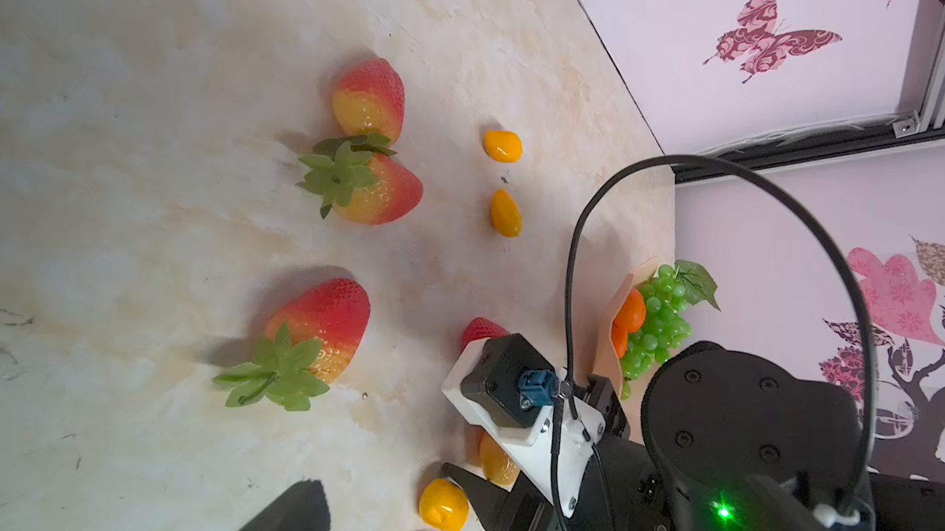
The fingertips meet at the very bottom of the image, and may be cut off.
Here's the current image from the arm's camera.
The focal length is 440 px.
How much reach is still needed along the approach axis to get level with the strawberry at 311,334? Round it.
0.10 m.
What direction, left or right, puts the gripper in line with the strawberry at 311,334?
Left.
